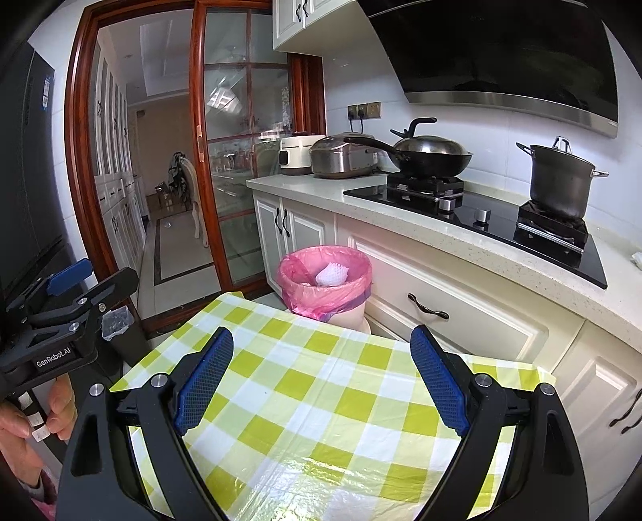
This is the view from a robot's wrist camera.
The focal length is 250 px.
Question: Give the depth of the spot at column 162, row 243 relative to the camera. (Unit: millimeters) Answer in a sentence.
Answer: The range from the camera to the spot at column 162, row 243 is 2834 millimeters.

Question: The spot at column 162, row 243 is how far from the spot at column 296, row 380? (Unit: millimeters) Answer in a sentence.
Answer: The estimated distance from the spot at column 162, row 243 to the spot at column 296, row 380 is 3255 millimeters.

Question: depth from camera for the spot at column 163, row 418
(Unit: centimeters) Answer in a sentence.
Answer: The range from the camera to the spot at column 163, row 418 is 5.5 centimeters.

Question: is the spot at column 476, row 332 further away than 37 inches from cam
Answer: No

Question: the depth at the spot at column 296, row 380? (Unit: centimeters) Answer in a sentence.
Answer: In camera coordinates, the spot at column 296, row 380 has a depth of 40.7 centimeters.

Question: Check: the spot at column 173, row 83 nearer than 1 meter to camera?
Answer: No

